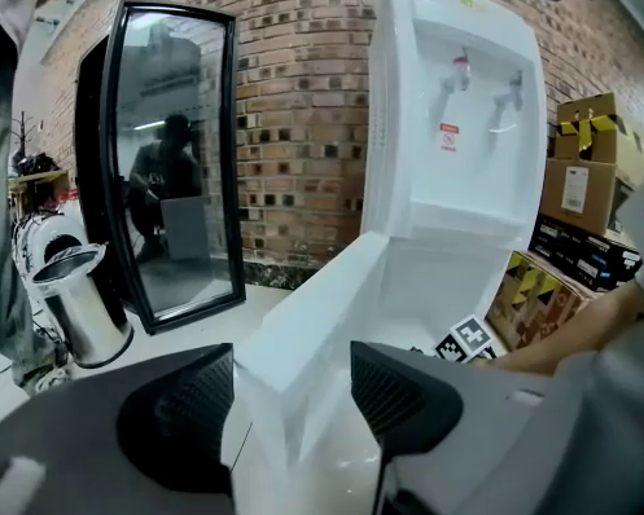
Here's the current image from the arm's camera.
<question>From this vantage point, how far off is the spot at pixel column 358, row 84?
A: 99 centimetres B: 51 centimetres C: 192 centimetres D: 27 centimetres</question>
<answer>B</answer>
<question>How far is the spot at pixel column 149, row 139 from me, looking through this camera?
A: 6 centimetres B: 10 centimetres C: 19 centimetres D: 34 centimetres</question>
<answer>D</answer>
<question>i need the depth for the spot at pixel column 226, row 149
A: 49 centimetres B: 82 centimetres</question>
<answer>A</answer>
<question>Could you figure out which of the spot at pixel column 319, row 135 and the spot at pixel column 430, row 124 is farther away?
A: the spot at pixel column 319, row 135 B: the spot at pixel column 430, row 124</question>
<answer>A</answer>
<question>I want to know how far the spot at pixel column 130, row 229 is from the camera.
A: 37 centimetres B: 129 centimetres C: 69 centimetres</question>
<answer>A</answer>
<question>I'd like the distance from the camera to the spot at pixel column 362, row 128.
A: 31 centimetres B: 200 centimetres C: 58 centimetres D: 108 centimetres</question>
<answer>C</answer>
